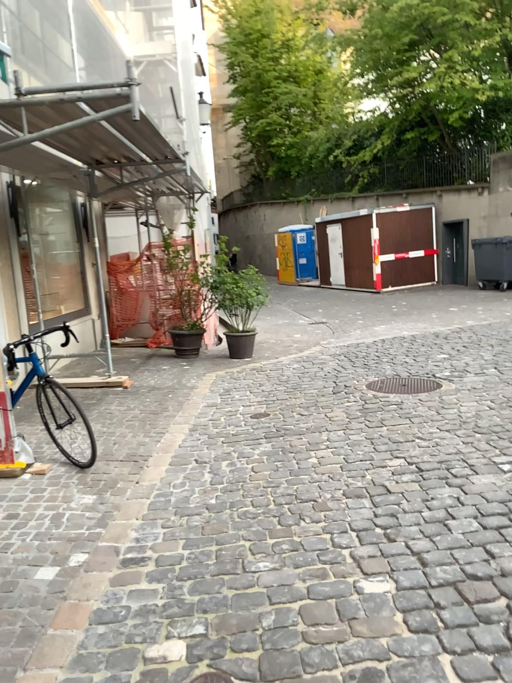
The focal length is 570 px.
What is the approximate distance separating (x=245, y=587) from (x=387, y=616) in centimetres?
61

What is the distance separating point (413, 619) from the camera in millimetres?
2164

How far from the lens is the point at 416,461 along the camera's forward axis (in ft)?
11.9

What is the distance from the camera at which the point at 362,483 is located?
3383 mm

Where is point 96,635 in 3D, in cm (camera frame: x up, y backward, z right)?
(-115, -221, -63)

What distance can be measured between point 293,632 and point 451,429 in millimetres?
2440

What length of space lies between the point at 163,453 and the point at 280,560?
167cm

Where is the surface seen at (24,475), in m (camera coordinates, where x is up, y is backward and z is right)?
(-0.89, -3.72, -1.53)

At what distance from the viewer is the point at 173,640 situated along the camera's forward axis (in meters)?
2.15

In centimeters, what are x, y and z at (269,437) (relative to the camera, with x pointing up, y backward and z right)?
(-75, -431, 9)

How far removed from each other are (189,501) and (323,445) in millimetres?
1166

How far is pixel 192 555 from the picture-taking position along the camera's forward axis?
8.96ft

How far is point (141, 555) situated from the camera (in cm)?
276

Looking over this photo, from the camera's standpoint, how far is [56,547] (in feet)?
9.36

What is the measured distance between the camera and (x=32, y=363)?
383 centimetres

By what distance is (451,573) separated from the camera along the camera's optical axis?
2422mm
